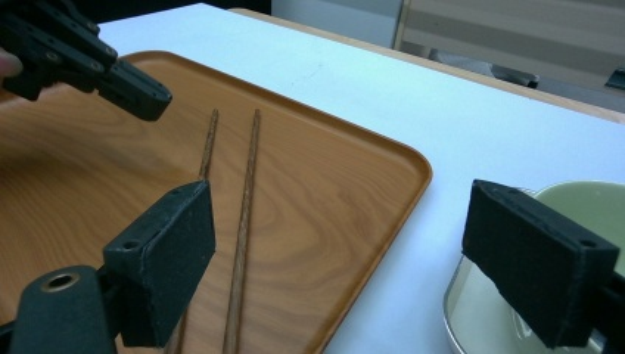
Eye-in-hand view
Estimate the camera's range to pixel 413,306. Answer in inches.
Approximately 7.0 inches

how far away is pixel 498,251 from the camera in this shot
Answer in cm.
Approximately 8.4 centimeters

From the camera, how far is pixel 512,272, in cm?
Approximately 7.9 centimeters

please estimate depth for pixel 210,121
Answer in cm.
Approximately 30.5 centimeters

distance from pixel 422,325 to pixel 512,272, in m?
Approximately 0.107 meters

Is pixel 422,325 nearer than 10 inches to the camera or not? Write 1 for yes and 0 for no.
1

